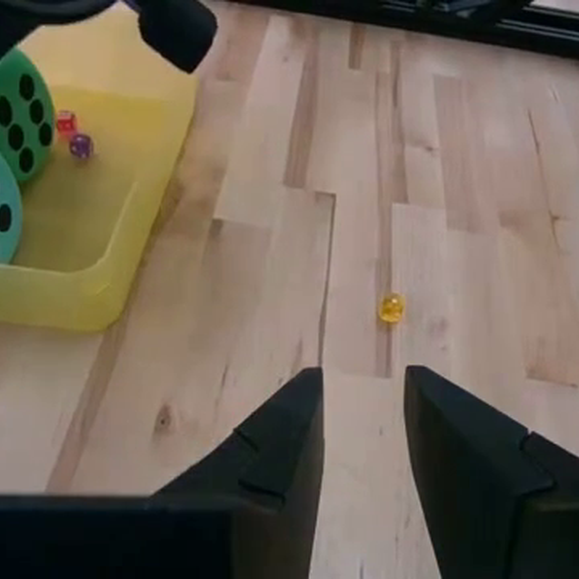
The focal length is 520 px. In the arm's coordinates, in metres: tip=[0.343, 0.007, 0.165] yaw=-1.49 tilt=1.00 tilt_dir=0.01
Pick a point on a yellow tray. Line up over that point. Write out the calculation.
Yellow tray: pixel (92, 200)
Where the gripper would land: (299, 552)
Gap right in the image: about -0.152 m
Gap up in the image: about 0.220 m
Image right, in the arm's axes = (cos(yaw), sin(yaw)) = (cos(-1.49), sin(-1.49)) = (0.081, -0.997)
Image up, in the arm's axes = (-sin(yaw), cos(yaw)) = (0.997, 0.081)
Move = gap right * image right + gap up * image up = -0.152 * (0.081, -0.997) + 0.220 * (0.997, 0.081) = (0.207, 0.169) m
Goal = tip + move = (0.343, 0.007) + (0.207, 0.169) = (0.550, 0.176) m
Distance to move = sqrt(0.207^2 + 0.169^2) = 0.267 m
Already lined up (within 0.02 m)? 0.267 >= 0.02, so no
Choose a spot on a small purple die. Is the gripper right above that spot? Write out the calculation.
Small purple die: pixel (81, 145)
Where the gripper would land: (299, 552)
Gap right in the image: about -0.169 m
Gap up in the image: about 0.266 m
Image right, in the arm's axes = (cos(yaw), sin(yaw)) = (cos(-1.49), sin(-1.49)) = (0.081, -0.997)
Image up, in the arm's axes = (-sin(yaw), cos(yaw)) = (0.997, 0.081)
Move = gap right * image right + gap up * image up = -0.169 * (0.081, -0.997) + 0.266 * (0.997, 0.081) = (0.252, 0.190) m
Goal = tip + move = (0.343, 0.007) + (0.252, 0.190) = (0.595, 0.197) m
Distance to move = sqrt(0.252^2 + 0.190^2) = 0.316 m
Lined up (within 0.02 m)? 0.316 >= 0.02, so no
